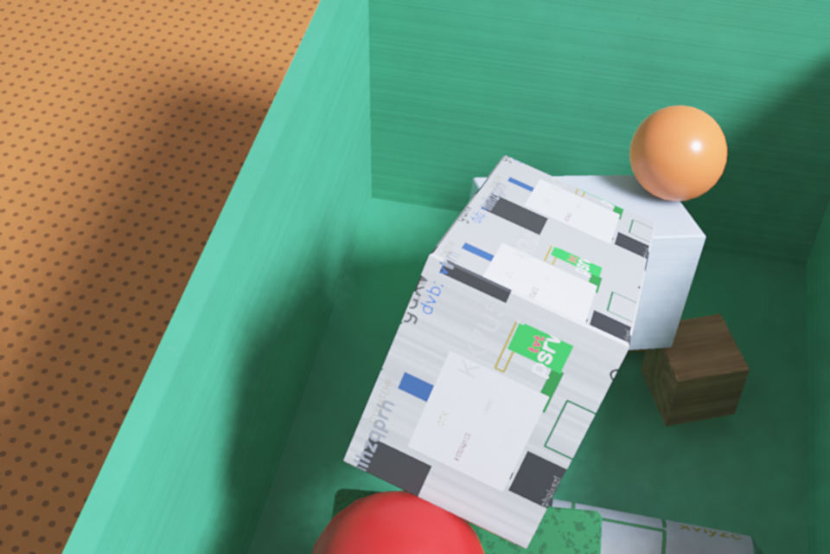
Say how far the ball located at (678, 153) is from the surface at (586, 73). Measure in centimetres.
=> about 9.3 cm
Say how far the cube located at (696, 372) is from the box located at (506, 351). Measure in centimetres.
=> about 21.8 cm
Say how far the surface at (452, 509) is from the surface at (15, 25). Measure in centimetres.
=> about 55.3 cm
